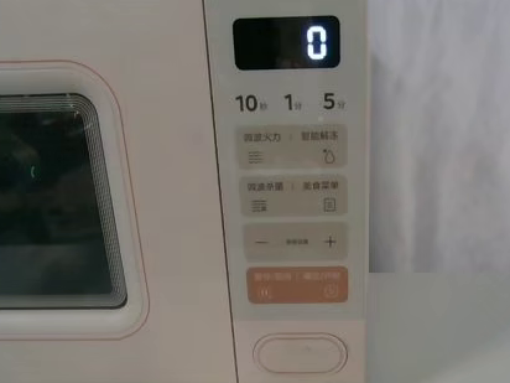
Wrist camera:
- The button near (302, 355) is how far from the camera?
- About 298 mm.
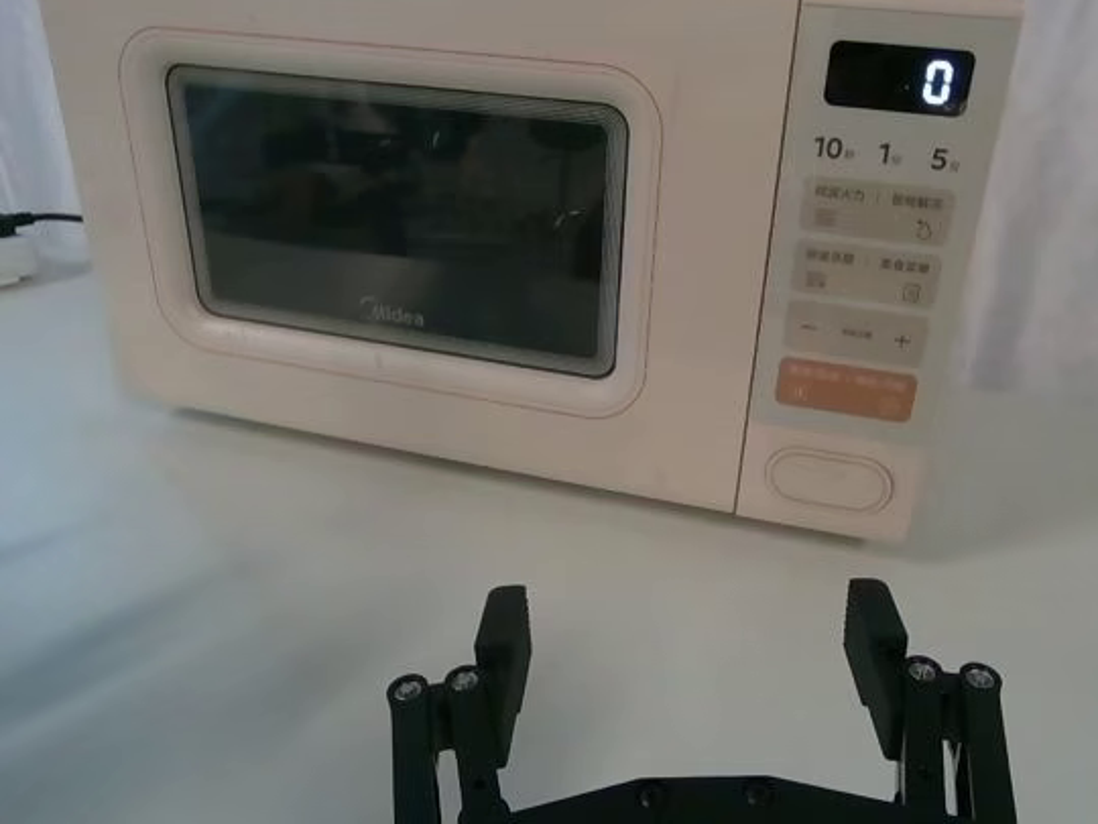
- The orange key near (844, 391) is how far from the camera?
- About 346 mm.
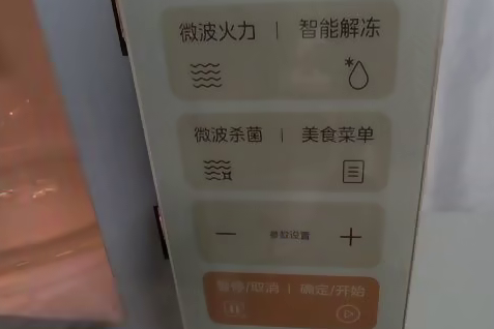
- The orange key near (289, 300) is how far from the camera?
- About 137 mm.
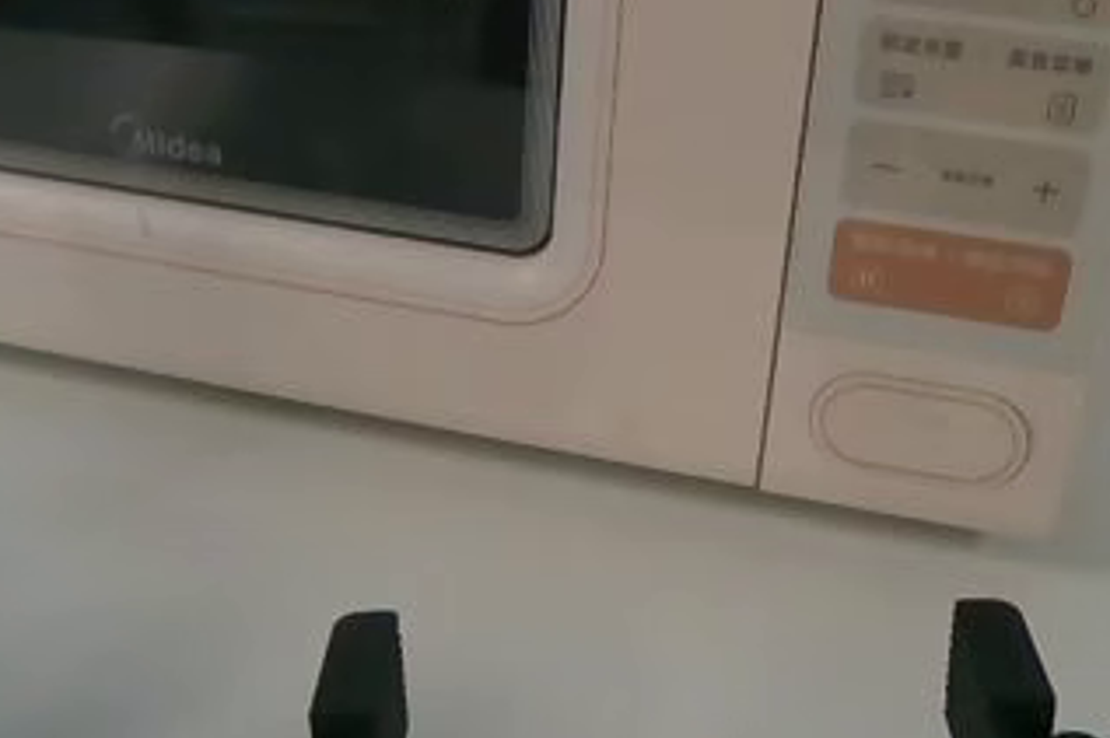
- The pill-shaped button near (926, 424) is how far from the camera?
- About 362 mm.
